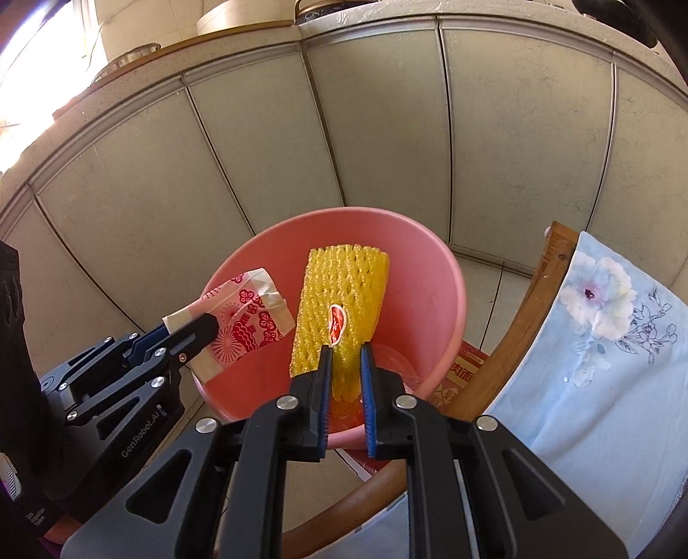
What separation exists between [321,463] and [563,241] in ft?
2.019

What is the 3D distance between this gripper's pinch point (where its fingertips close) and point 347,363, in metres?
0.016

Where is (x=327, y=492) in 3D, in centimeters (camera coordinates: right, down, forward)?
(-3.8, 46.8, 45.8)

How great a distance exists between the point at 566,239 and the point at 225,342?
29.3 cm

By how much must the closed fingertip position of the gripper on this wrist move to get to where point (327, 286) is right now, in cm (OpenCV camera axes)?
(-1.0, -3.5, 0.9)

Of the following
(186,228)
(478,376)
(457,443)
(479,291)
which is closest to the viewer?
(457,443)

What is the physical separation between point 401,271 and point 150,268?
47.4 centimetres

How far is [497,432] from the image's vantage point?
58 mm

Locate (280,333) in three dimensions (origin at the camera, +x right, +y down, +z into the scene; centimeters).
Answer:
(-4.5, 3.5, 18.2)

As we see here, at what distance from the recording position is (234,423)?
0.231ft

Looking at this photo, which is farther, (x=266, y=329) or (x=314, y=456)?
(x=266, y=329)

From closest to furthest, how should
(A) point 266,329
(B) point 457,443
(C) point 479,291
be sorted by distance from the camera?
(B) point 457,443, (A) point 266,329, (C) point 479,291

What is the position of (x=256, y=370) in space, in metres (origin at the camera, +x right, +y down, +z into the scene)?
(-0.092, 0.091, 0.257)

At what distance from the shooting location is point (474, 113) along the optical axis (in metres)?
0.453

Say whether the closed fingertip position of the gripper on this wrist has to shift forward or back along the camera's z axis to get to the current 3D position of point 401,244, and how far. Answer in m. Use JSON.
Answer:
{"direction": "forward", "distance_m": 0.116}

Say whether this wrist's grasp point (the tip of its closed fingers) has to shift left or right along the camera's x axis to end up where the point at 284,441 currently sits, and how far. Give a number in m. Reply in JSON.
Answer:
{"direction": "left", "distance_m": 0.018}

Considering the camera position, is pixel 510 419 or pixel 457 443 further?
pixel 510 419

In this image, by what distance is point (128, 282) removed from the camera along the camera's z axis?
388 mm

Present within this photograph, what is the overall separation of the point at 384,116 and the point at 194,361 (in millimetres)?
689

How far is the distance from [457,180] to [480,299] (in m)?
0.353

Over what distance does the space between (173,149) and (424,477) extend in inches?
22.65

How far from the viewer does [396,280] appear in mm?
281

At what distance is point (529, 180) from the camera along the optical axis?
0.484m

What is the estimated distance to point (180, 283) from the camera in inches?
19.61

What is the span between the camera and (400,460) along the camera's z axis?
114mm

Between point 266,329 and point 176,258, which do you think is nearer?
point 266,329

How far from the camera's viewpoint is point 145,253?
40.7 centimetres
